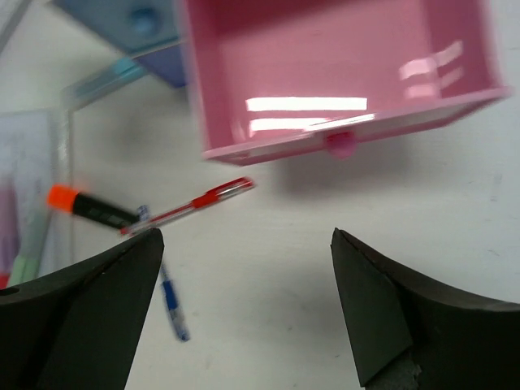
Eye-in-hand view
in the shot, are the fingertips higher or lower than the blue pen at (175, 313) Higher.
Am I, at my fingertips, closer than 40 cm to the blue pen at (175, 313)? Yes.
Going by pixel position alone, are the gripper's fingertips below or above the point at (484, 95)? Below.
